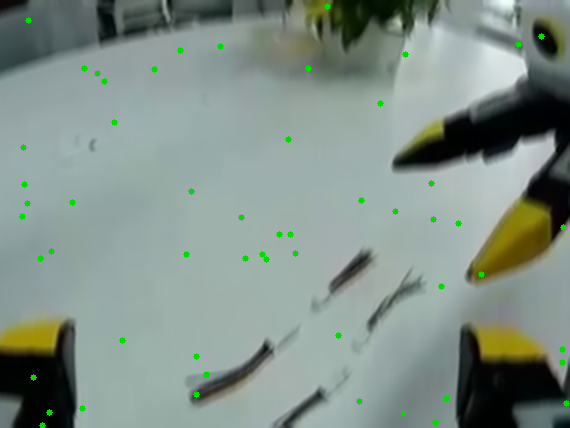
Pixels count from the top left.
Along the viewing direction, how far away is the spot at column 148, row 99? 21.8 inches
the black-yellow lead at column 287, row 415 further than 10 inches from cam no
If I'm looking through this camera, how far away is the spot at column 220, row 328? 10.0 inches
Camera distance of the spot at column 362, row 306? 10.9 inches
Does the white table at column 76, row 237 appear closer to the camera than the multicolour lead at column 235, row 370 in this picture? no
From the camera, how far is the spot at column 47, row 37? 31.7 inches
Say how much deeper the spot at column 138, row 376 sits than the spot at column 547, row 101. 1.4 inches
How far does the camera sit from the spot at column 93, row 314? 9.6 inches
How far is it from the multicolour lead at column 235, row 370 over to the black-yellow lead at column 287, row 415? 1.9 inches
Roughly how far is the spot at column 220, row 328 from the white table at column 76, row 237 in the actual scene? 6.8 inches
